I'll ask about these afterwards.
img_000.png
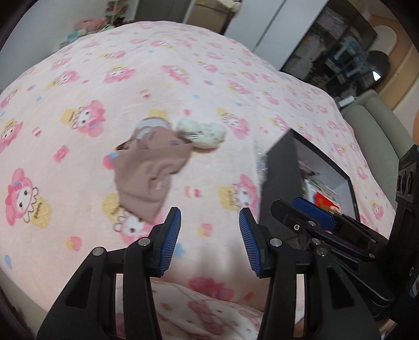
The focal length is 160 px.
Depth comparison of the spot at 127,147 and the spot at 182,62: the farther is the spot at 182,62.
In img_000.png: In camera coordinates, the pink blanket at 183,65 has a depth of 43 cm.
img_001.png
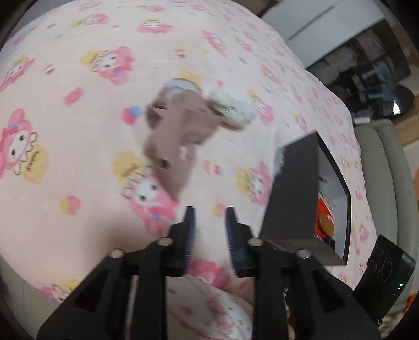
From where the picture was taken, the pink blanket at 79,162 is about 15 cm away.
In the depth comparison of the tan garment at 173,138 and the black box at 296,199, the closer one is the tan garment.
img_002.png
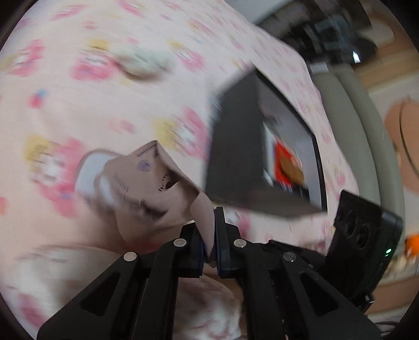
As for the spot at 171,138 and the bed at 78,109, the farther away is the spot at 171,138.
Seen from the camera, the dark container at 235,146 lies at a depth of 21 cm.
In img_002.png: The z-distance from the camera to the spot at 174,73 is 25 cm.
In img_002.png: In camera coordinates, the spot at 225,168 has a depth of 21 cm.
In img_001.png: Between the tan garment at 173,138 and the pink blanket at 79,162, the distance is 12 cm.
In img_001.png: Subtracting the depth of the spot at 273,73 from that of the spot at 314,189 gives -25 cm.
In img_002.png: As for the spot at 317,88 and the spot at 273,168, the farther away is the spot at 317,88.
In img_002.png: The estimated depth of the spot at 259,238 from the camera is 28 cm.
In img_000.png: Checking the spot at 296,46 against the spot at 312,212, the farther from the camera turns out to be the spot at 296,46.
